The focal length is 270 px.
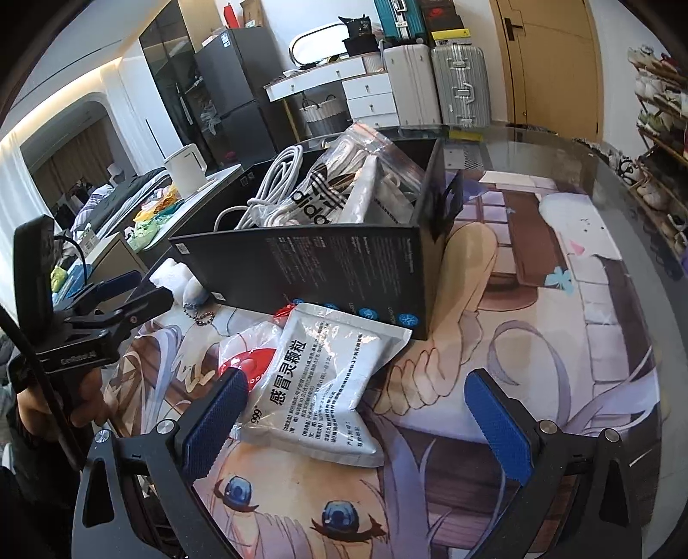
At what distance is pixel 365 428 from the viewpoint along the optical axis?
0.10 metres

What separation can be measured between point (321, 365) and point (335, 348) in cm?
1.1

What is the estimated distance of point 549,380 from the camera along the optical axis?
104 mm

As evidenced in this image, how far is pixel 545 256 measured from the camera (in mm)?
158

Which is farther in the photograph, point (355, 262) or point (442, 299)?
point (442, 299)

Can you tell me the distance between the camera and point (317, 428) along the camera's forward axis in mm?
101

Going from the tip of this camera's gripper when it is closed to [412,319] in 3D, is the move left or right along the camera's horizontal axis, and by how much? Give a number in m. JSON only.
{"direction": "right", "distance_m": 0.026}

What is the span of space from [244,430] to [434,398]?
9.0 cm

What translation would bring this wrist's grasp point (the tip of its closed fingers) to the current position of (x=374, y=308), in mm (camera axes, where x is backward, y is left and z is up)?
(-3, -8, 31)

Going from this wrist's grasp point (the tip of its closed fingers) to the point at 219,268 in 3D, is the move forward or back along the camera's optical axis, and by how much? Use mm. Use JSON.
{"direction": "forward", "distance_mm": 27}

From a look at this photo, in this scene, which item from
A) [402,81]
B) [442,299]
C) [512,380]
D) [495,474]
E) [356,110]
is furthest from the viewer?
[356,110]

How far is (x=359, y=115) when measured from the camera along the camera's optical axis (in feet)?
5.24

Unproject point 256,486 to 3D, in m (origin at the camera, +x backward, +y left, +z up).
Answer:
(-0.102, 0.051, -0.097)

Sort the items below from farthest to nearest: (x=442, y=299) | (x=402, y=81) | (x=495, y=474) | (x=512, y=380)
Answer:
(x=402, y=81)
(x=442, y=299)
(x=512, y=380)
(x=495, y=474)

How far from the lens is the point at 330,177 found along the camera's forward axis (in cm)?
15.3

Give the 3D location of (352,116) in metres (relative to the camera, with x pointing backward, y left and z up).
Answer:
(-1.612, 0.030, 1.332)

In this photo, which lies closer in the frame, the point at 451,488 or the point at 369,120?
the point at 451,488

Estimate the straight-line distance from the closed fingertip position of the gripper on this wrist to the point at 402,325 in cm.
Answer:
3.2

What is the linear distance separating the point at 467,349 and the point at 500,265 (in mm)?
72

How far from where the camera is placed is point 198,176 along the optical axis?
92.0 cm

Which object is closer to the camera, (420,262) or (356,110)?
(420,262)

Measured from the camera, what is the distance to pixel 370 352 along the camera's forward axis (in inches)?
4.89

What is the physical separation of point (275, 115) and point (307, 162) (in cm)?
226.3

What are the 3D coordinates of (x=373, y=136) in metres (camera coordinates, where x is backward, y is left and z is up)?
(-0.167, -0.012, 0.118)

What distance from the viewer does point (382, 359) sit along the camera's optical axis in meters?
0.12

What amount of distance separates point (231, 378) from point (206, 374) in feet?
0.28

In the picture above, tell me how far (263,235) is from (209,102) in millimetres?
2854
